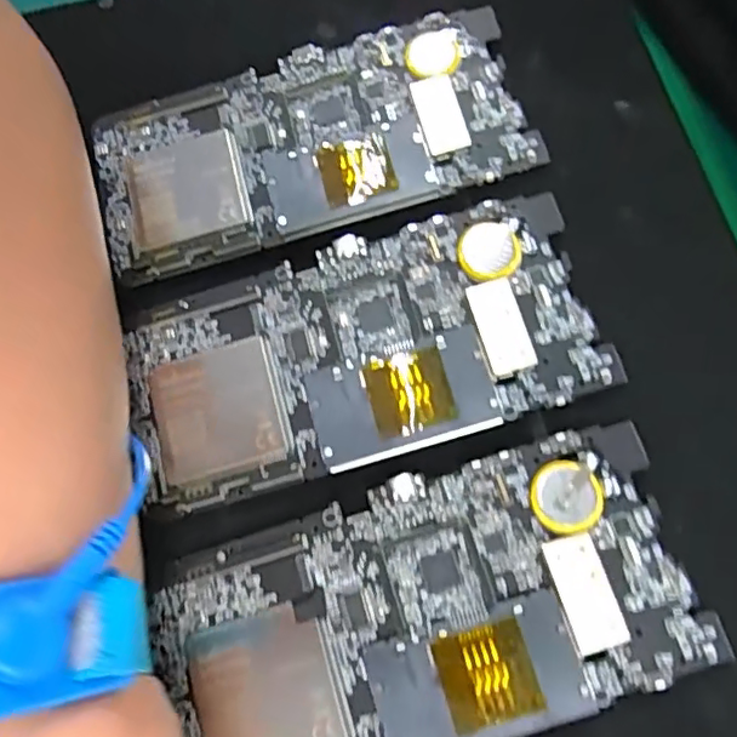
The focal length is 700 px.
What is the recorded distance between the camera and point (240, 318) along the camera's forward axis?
0.775 ft

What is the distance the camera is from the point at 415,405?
218 mm

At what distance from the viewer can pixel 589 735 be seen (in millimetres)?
190

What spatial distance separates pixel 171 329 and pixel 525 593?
14.1 centimetres

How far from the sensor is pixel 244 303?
0.775 ft

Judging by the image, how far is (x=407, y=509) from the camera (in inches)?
8.31

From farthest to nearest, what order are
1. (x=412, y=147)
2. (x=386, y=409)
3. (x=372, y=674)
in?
(x=412, y=147) → (x=386, y=409) → (x=372, y=674)

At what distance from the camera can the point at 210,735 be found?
0.645ft

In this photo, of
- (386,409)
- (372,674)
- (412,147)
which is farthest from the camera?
(412,147)

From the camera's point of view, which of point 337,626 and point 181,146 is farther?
point 181,146

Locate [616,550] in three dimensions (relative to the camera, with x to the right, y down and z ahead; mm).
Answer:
(71, 52, 200)

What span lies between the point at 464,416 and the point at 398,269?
0.180 ft

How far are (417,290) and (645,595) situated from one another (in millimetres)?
114

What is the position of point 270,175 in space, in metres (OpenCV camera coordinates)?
(-0.035, -0.069, 0.249)

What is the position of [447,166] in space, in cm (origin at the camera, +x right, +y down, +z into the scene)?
(2.8, -7.0, 24.1)

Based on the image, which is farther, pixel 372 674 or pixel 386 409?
pixel 386 409

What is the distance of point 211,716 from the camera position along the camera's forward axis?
0.198 m

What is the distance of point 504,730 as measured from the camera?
7.36 inches

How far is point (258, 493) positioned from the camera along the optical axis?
0.221 meters

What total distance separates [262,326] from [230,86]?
0.316 ft

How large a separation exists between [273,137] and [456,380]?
0.113 meters

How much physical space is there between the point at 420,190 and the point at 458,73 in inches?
1.86

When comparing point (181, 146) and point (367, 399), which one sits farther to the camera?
point (181, 146)
